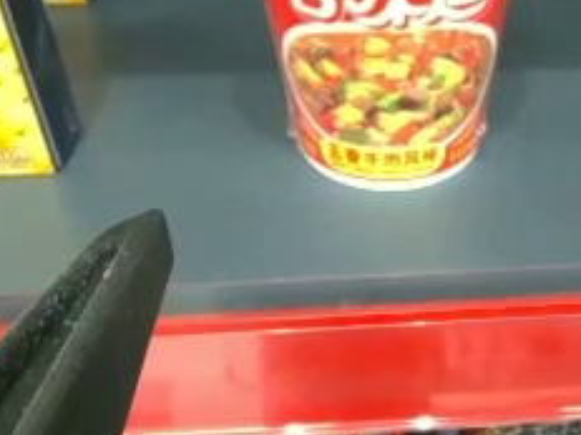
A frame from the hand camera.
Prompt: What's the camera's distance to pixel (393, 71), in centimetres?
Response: Approx. 24.4 centimetres.

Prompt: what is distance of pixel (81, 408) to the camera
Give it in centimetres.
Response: Approx. 9.7 centimetres.

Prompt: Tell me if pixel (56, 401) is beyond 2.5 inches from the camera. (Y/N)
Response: Y.

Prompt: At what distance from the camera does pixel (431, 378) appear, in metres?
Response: Approx. 0.240 metres.

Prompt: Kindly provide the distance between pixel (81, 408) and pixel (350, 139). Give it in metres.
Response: Approx. 0.180 metres.

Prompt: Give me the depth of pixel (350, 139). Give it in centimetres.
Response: Approx. 26.5 centimetres.

